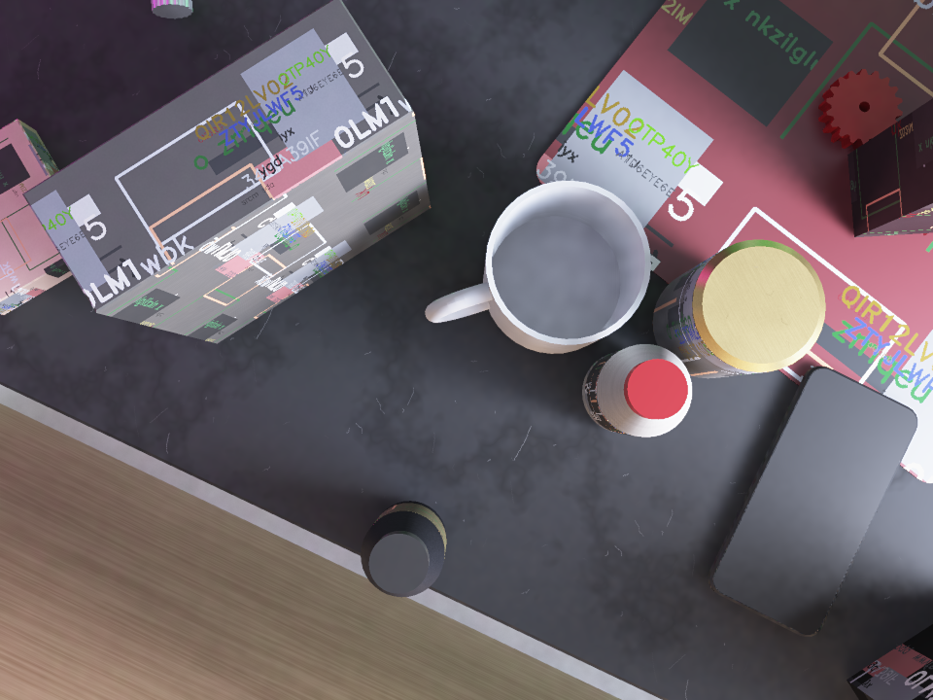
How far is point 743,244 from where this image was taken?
53.3 cm

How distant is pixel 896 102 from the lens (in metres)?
0.644

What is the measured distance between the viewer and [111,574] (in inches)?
34.22

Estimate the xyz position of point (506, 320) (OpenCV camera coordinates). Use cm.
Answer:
(2.1, -1.6, 57.4)

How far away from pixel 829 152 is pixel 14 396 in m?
1.060

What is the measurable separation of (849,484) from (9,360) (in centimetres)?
50.9

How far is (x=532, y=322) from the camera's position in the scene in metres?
0.647

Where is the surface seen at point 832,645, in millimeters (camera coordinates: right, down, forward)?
(218, 176, 643)

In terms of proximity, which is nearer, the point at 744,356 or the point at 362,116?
the point at 362,116

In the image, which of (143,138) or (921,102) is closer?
(143,138)

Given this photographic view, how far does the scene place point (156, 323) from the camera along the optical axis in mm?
515

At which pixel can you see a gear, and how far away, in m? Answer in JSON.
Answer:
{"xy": [859, 108], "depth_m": 0.657}

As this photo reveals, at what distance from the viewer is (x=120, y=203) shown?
44.0cm

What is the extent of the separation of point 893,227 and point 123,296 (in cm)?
42.7

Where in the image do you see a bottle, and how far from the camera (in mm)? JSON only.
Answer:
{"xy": [404, 549], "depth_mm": 542}

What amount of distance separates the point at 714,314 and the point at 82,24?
1.390ft

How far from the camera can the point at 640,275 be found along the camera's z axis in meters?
0.571

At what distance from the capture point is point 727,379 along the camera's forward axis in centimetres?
65.1

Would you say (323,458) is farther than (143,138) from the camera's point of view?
Yes
